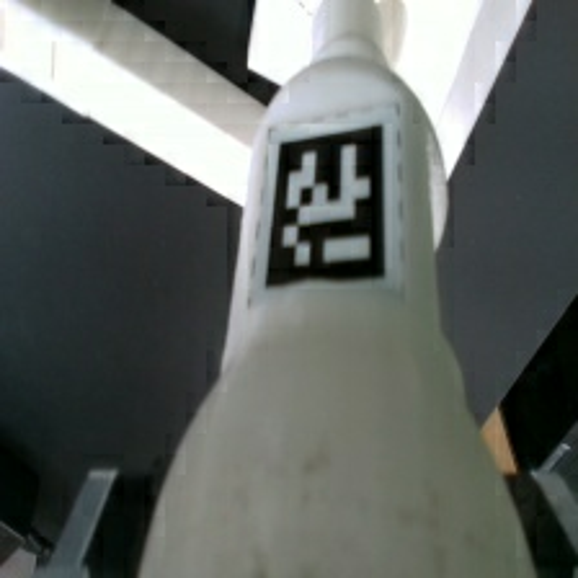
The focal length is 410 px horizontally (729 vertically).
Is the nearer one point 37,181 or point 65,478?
point 37,181

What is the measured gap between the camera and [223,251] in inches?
10.29

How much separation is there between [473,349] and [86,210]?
0.902 feet

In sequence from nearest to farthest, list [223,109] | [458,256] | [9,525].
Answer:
[223,109] → [458,256] → [9,525]

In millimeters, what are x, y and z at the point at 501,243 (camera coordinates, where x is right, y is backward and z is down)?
(139, -273, -15)

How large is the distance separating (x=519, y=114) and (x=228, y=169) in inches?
6.62

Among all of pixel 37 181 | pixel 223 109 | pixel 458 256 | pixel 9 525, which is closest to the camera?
pixel 223 109

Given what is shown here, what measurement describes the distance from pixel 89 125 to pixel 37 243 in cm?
6.4

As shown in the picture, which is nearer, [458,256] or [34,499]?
[458,256]

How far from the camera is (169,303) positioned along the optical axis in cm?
27.5

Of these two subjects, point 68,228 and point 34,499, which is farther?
point 34,499

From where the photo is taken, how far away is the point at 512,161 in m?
0.248

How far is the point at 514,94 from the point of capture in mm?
231

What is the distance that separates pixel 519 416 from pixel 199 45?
128.5 centimetres

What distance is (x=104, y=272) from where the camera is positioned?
262 mm

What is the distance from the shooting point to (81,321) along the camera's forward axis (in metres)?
0.276

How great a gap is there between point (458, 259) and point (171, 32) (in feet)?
0.644

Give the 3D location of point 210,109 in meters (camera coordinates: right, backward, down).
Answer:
(-0.040, -0.196, -0.047)

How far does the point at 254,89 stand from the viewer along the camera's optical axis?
0.721 ft

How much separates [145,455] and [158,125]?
0.199 meters

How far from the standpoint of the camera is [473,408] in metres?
0.342

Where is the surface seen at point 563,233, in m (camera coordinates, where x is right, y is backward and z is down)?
(0.180, -0.272, -0.019)

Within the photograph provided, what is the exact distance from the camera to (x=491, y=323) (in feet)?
0.992
